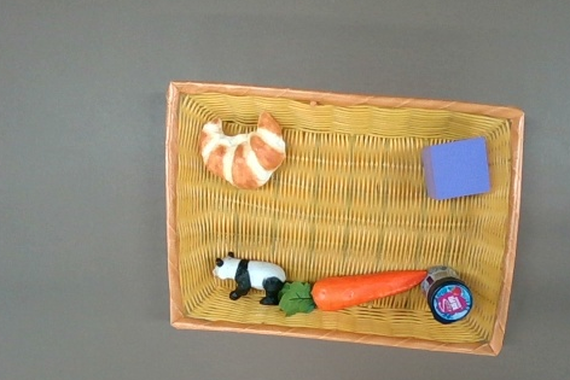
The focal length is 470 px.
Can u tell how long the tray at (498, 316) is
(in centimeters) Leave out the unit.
39.7
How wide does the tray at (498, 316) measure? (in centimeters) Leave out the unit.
27.9
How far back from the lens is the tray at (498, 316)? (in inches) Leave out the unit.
21.1
